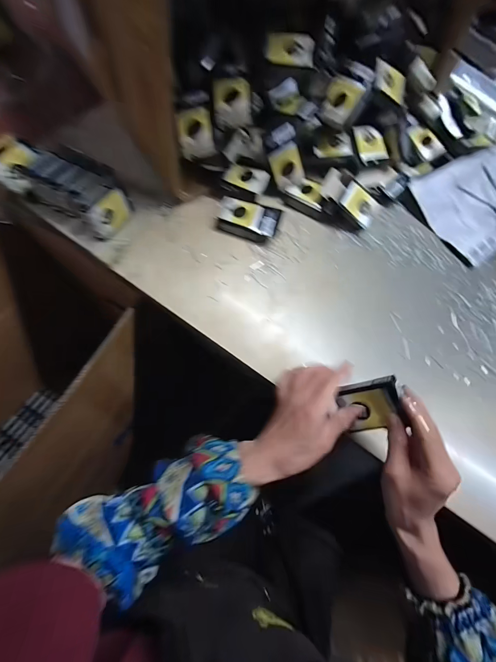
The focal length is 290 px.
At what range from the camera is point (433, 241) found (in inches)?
20.05

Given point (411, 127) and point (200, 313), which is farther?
point (411, 127)

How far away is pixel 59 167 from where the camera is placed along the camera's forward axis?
39.7 centimetres

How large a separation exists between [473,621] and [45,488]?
1.838 ft

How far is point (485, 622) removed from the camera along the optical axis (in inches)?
10.49

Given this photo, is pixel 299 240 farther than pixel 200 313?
Yes

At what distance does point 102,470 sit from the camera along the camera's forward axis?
58.8cm

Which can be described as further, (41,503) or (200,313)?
(41,503)

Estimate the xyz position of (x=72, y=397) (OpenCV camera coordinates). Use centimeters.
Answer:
(-23.5, 8.9, 38.5)

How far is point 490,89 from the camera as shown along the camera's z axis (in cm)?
63.3

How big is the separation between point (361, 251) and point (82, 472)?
24.93 inches

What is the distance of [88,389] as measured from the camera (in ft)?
1.35

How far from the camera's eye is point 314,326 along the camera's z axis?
0.44m

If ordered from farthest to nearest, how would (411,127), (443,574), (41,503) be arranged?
(411,127), (41,503), (443,574)

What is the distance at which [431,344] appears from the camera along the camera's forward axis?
1.467 ft

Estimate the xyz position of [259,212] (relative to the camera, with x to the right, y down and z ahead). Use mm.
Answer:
(18, -190, 462)

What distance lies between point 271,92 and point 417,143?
289mm

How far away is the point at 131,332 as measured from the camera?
0.47 m

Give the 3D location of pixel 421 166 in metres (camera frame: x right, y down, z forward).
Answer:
(0.329, -0.312, 0.544)

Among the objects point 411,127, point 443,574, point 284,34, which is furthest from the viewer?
point 411,127

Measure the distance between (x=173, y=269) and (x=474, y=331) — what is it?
1.577 feet

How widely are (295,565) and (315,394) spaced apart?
35.2 centimetres

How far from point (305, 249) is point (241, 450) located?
329mm
